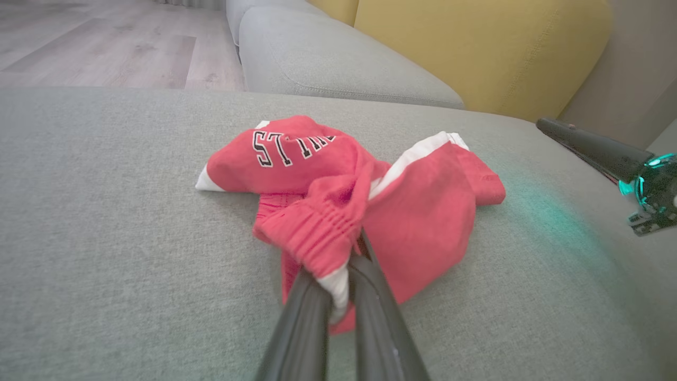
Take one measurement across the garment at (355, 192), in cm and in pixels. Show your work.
Actual span: about 13.9 cm
Opposite edges: (296, 116), (427, 284)
Apparent span = sqrt((427 - 296)^2 + (284 - 116)^2) = 213 px
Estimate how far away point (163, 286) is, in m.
0.138
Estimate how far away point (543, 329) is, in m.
0.178
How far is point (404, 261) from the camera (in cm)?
14.1
